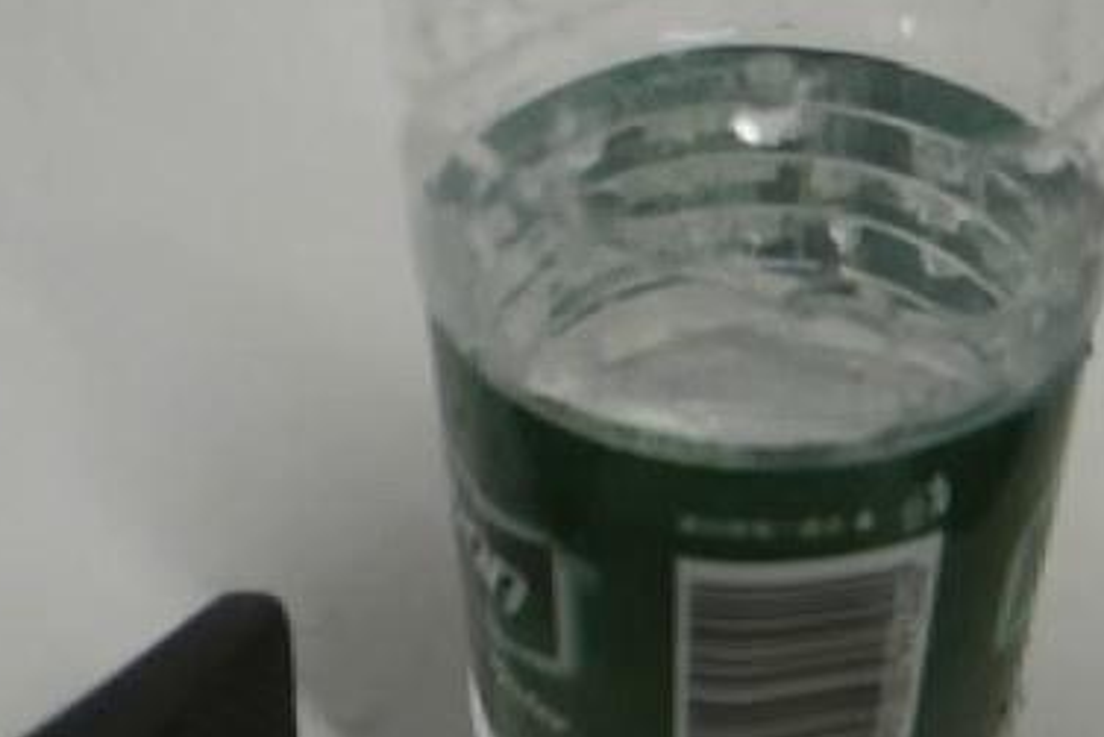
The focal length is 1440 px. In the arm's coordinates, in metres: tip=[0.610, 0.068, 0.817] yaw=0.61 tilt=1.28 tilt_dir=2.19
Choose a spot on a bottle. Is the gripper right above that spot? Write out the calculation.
Bottle: pixel (767, 512)
Where the gripper would land: (779, 670)
Error right in the picture ≈ -0.001 m
Error up in the picture ≈ -0.003 m
Picture right, in the arm's axes = (cos(yaw), sin(yaw)) = (cos(0.61), sin(0.61)) = (0.820, 0.573)
Picture up, in the arm's axes = (-sin(yaw), cos(yaw)) = (-0.573, 0.820)
Move = error right × picture right + error up × picture up = -0.001 × (0.820, 0.573) + (-0.003) × (-0.573, 0.820) = (0.001, -0.003) m
Goal = tip + move = (0.610, 0.068) + (0.001, -0.003) = (0.611, 0.065) m
Length of the move = √(0.001² + (-0.003)²) = 0.003 m
Lined up (within 0.02 m)? 0.003 < 0.02, so yes
